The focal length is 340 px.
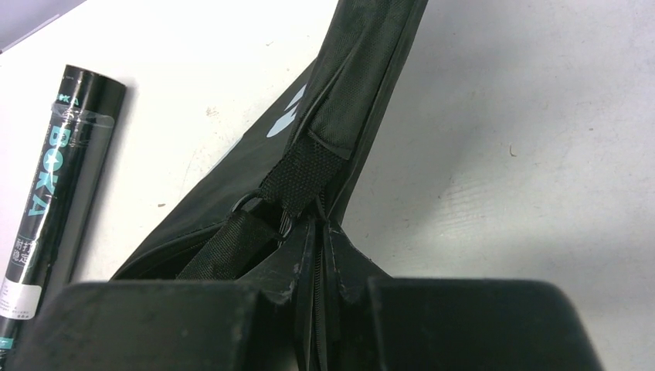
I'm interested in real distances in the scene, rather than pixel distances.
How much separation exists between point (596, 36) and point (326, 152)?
26.1 centimetres

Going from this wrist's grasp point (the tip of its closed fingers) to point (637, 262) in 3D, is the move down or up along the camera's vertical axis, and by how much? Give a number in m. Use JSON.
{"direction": "down", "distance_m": 0.034}

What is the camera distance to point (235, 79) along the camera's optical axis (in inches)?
15.08

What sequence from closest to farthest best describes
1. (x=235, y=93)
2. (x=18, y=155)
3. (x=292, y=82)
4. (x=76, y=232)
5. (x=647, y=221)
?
1. (x=647, y=221)
2. (x=292, y=82)
3. (x=235, y=93)
4. (x=76, y=232)
5. (x=18, y=155)

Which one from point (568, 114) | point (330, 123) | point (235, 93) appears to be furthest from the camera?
point (235, 93)

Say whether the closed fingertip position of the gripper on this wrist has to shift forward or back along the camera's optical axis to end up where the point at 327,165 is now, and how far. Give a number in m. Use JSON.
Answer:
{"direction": "back", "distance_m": 0.025}

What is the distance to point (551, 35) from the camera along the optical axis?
0.863 ft

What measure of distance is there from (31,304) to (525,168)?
566mm

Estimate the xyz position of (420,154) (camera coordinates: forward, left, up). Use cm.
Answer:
(29.1, -8.3, 2.7)

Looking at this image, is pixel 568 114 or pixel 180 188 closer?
pixel 568 114

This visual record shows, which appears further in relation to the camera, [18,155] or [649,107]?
[18,155]

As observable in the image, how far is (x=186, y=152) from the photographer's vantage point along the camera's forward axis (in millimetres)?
397

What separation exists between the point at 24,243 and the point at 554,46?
0.60m

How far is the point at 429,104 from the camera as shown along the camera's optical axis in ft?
0.96

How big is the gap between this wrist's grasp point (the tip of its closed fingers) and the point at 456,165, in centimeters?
17.5

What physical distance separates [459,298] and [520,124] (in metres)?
0.28

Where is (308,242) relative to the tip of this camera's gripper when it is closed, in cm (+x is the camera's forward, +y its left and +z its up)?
(-3.6, 0.2, -0.1)

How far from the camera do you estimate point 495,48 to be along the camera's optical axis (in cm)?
27.8

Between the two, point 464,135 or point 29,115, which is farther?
point 29,115

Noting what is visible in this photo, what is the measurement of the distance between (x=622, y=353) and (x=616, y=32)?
0.23m

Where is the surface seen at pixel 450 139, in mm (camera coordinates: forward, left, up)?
(283, -107, 38)

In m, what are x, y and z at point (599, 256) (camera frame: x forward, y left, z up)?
(0.233, -0.193, -0.050)

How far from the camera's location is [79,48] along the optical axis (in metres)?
0.51

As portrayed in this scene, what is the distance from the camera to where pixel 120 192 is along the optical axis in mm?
433

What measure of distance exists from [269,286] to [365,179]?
24.0 cm

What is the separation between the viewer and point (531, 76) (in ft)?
0.87

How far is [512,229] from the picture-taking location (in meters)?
0.26
